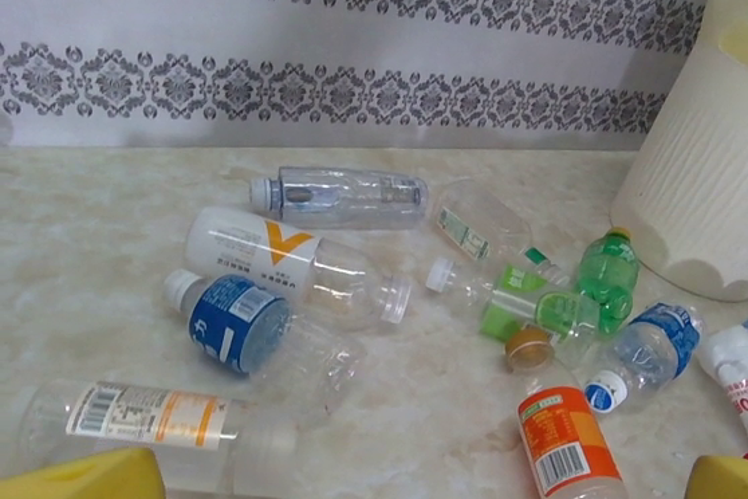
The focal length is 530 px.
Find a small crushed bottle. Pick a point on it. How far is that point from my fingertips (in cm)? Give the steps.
Where the fingertips would meet: pixel (424, 478), depth ≈ 9.4 cm
Small crushed bottle: pixel (311, 197), depth ≈ 53.5 cm
Forward = object depth − fingertip depth = 53.5 − 9.4 = 44.1 cm
Right of the fingertips ≈ -11.1 cm
Down from the fingertips ≈ -12.4 cm
Straight-line distance = √(forward² + right² + down²) = √(44.1² + (-11.1)² + (-12.4)²) = 47.1 cm
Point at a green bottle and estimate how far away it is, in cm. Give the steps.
Position in the image: (609, 267)
Edge pixels: (576, 274), (634, 285)
Span in the image = √((634 − 576)² + (285 − 274)²) = 59 px
True span ≈ 6.0 cm
Distance = focal length × true span / span in the image = 530 × 6.0 / 59 = 53.9 cm
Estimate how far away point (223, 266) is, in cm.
41.9
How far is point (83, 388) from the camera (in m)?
0.308
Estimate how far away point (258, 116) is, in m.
0.605
